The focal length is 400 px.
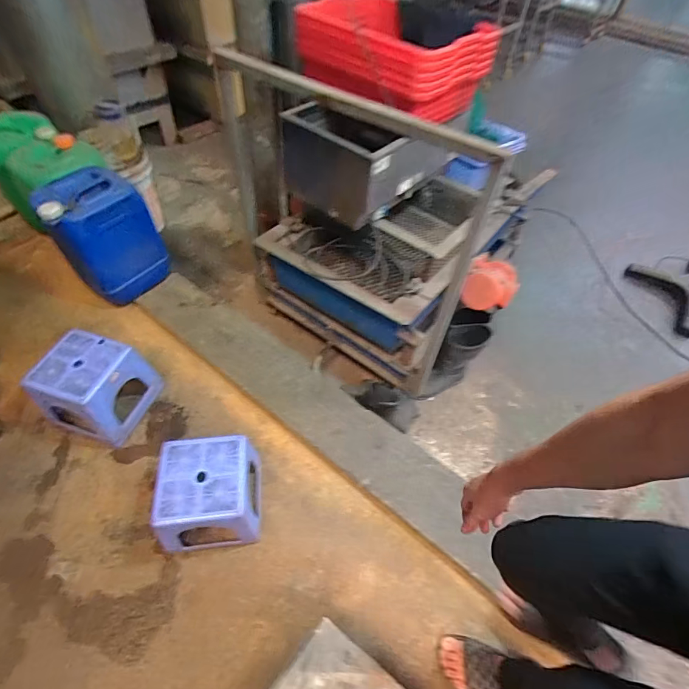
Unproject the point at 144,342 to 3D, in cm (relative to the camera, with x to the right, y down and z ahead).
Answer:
(-74.5, -0.8, 148.2)

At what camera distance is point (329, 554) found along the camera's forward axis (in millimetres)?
1103

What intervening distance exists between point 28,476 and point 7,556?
214 mm

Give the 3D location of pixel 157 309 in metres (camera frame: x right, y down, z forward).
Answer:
(-0.733, -0.137, 1.561)

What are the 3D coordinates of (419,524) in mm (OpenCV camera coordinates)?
(210, 505, 1116)

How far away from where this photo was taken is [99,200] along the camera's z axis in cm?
135.2

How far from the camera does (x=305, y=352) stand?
1746 millimetres

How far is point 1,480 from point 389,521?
1.139m

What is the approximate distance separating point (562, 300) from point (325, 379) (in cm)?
131.6

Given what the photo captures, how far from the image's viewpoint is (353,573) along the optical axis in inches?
42.47

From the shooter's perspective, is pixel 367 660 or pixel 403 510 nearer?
pixel 367 660

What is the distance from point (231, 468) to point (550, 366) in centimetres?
137.4

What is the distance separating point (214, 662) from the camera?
951 millimetres

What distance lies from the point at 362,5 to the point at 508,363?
1.366 metres

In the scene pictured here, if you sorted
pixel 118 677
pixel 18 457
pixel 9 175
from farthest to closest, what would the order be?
1. pixel 9 175
2. pixel 18 457
3. pixel 118 677

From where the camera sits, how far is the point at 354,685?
825mm

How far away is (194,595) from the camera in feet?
3.389

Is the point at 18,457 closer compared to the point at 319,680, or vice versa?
the point at 319,680

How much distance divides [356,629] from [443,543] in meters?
0.306

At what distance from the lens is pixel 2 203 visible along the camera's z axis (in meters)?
1.730

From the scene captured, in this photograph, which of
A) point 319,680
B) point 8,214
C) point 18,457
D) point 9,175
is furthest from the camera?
point 8,214

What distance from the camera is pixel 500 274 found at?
4.649 ft

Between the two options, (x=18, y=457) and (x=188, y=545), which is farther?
(x=18, y=457)
